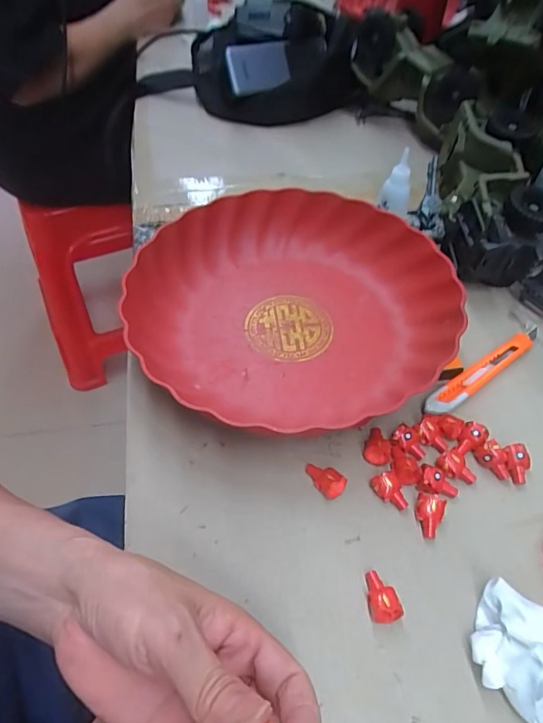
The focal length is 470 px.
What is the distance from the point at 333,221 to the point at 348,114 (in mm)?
252

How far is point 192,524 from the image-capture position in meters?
0.288

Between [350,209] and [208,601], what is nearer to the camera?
[208,601]

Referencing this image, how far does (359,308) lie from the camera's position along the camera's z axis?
1.322 feet

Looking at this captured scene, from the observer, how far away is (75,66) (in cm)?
64.2

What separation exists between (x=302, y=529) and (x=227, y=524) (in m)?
0.047

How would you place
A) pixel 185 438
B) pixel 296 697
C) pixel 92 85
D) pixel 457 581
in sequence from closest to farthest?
pixel 296 697 → pixel 457 581 → pixel 185 438 → pixel 92 85

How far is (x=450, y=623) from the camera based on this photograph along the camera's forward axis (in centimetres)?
26.3

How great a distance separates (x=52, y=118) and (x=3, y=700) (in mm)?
685

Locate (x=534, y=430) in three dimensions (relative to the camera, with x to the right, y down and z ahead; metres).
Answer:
(0.189, 0.050, 0.340)

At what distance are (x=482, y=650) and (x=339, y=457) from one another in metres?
0.131

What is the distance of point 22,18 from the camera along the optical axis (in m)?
0.580

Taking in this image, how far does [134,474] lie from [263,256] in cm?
22.8

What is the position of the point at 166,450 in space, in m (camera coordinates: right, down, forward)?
(-0.071, 0.060, 0.317)

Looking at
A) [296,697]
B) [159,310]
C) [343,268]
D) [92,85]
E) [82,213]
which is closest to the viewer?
[296,697]

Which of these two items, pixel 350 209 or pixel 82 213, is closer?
pixel 350 209

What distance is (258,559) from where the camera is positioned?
278mm

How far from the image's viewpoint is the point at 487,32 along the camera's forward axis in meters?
0.475

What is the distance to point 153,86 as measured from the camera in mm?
621

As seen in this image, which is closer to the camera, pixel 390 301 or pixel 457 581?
pixel 457 581

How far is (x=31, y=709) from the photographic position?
0.337m

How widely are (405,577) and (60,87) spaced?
28.50 inches

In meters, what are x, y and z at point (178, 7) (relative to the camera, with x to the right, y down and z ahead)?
(-0.148, -0.567, 0.753)
